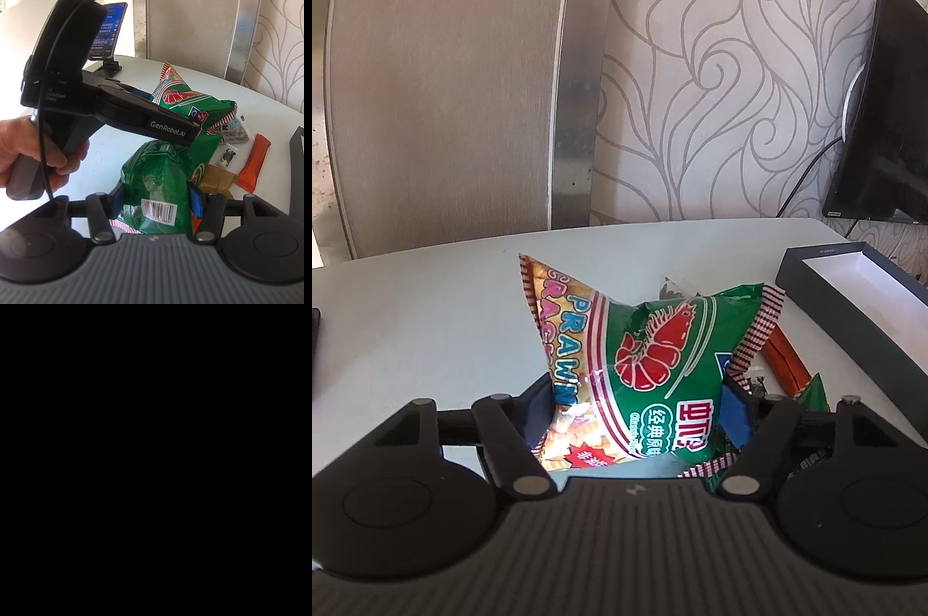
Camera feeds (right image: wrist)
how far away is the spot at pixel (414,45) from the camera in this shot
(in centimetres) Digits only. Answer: 25.4
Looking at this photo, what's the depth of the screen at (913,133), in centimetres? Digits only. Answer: 50.2
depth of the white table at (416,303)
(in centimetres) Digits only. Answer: 26.2
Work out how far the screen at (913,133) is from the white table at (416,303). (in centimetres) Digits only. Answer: 92.8
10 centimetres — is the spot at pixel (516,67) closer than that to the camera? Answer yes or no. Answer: No.
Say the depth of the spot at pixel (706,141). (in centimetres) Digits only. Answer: 49.9
